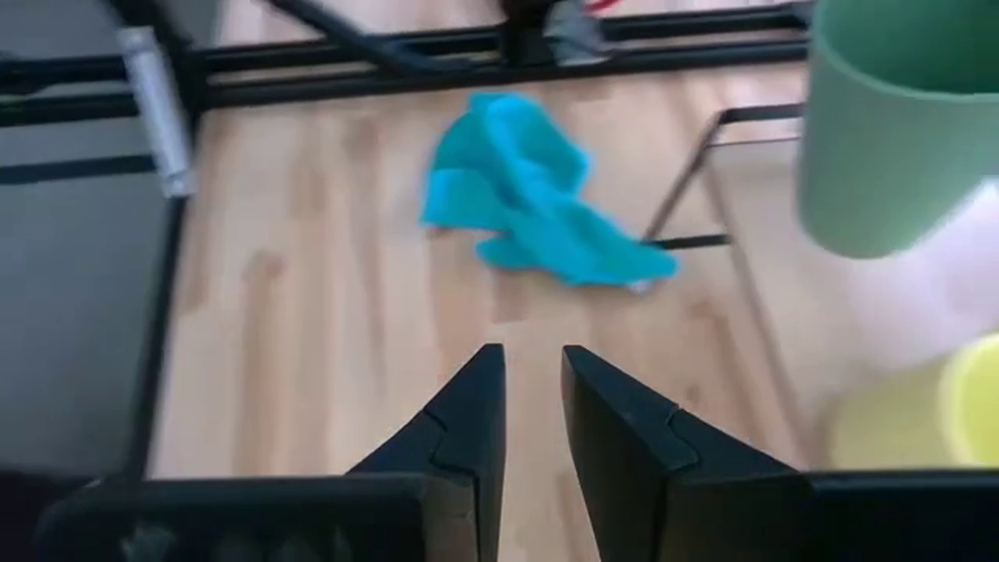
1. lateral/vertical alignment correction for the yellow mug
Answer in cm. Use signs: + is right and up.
[16.2, -7.0]
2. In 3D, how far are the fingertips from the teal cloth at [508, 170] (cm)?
37.4
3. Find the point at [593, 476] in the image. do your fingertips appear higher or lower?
higher
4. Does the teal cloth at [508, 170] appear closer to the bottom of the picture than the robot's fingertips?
no
